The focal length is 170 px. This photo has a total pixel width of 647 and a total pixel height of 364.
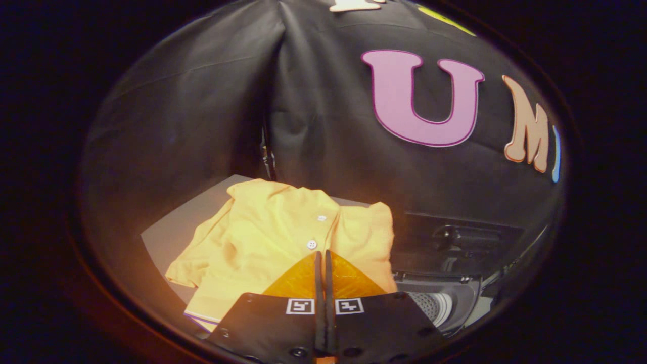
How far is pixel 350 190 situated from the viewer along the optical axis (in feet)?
1.819

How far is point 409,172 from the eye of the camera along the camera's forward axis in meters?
0.432

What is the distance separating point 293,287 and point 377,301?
0.051 metres

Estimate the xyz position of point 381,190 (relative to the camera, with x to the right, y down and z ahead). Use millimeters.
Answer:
(168, 6, 505)

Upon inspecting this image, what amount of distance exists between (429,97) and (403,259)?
45.4cm

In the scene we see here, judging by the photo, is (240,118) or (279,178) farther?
(279,178)

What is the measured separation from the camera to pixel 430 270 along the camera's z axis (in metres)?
0.323

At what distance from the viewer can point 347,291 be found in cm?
8.0

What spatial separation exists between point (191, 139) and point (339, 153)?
1.362 ft

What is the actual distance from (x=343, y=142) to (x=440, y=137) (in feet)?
0.909

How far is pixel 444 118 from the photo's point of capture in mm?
299

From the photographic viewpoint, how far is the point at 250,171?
0.465 m

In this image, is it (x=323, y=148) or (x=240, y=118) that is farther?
(x=323, y=148)

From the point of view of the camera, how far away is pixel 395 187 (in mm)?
478

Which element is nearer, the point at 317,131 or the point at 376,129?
the point at 376,129

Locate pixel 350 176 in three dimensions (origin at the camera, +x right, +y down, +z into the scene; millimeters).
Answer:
(72, -44, 526)

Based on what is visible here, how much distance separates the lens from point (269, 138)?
1.555ft
